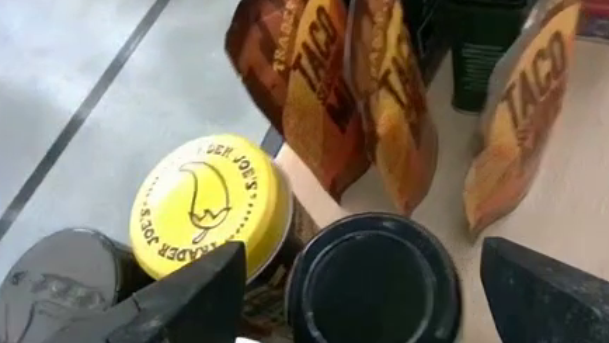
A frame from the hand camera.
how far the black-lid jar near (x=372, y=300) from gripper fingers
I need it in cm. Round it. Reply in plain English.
About 1 cm straight-line.

